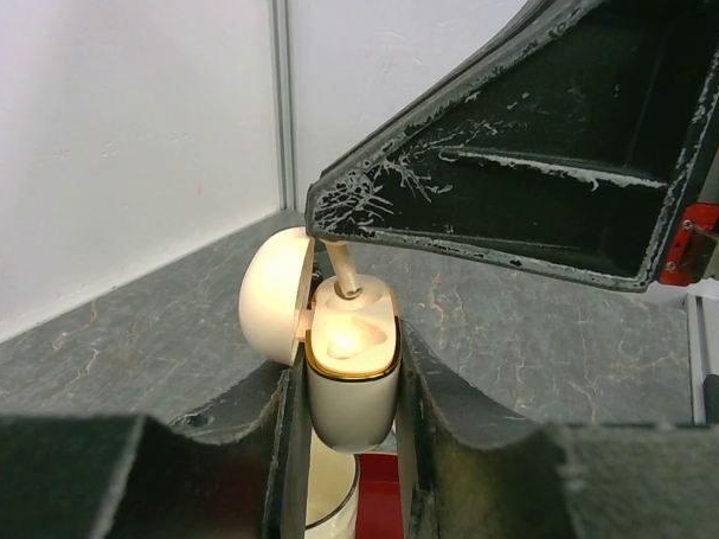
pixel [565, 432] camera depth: 0.03 meters
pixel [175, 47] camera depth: 0.67 meters
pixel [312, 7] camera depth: 0.79 meters
